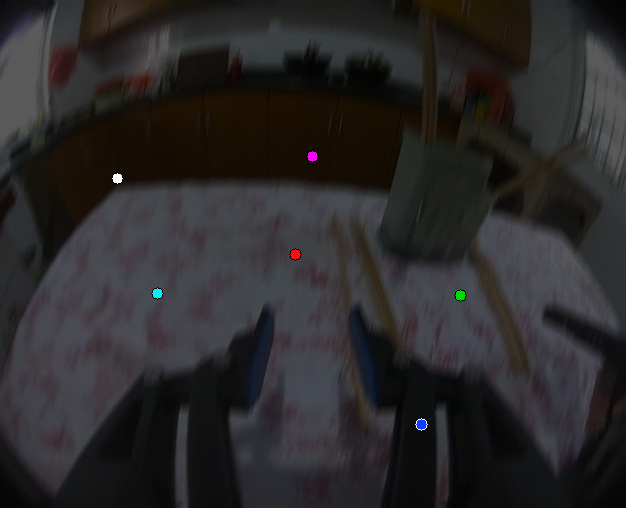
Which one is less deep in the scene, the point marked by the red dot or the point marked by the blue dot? The point marked by the blue dot.
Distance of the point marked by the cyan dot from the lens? About 20.8 cm.
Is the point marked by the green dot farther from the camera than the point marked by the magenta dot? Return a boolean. False
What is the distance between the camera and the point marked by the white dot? About 125.1 cm.
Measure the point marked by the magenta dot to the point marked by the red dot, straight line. About 122.5 cm.
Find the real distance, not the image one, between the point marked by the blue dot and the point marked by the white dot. About 196.9 cm.
